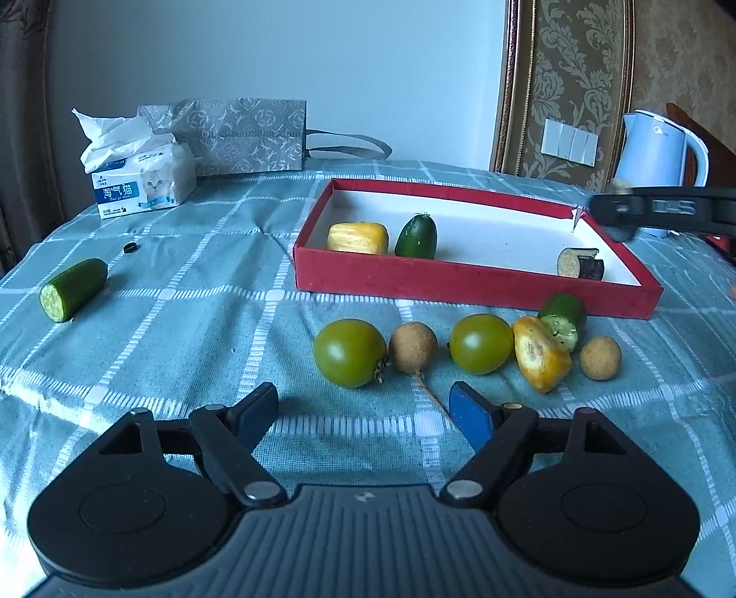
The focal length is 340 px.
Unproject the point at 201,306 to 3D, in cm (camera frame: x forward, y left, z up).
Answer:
(21.9, 11.2, 0.0)

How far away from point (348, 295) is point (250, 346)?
0.260 ft

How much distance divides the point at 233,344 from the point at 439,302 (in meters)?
0.14

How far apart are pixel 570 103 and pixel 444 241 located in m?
0.67

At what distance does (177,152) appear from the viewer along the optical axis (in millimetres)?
364

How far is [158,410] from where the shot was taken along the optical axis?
14.6 centimetres

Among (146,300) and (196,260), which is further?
(196,260)

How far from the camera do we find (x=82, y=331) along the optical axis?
0.613 feet

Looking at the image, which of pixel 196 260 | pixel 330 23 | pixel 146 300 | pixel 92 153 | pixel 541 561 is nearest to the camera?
pixel 541 561

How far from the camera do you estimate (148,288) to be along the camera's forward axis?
23.5 centimetres

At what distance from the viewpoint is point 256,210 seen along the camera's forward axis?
0.36 meters

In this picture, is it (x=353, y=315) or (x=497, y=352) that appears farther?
(x=353, y=315)

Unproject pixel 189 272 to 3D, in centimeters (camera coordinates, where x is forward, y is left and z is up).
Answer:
(25.5, 14.3, 2.8)

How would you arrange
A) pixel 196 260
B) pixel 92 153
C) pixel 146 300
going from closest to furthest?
pixel 146 300 → pixel 196 260 → pixel 92 153

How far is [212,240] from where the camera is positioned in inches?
11.91

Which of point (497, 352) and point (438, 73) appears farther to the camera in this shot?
point (438, 73)

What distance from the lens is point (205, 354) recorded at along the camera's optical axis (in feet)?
0.60

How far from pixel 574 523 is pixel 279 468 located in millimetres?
118

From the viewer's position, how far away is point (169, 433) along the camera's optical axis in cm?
8.4

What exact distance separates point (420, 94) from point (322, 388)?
749 mm

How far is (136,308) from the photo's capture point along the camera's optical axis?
0.701 feet

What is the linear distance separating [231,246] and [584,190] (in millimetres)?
738

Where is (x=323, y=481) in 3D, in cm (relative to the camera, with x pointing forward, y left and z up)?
(12.9, 1.7, -7.2)
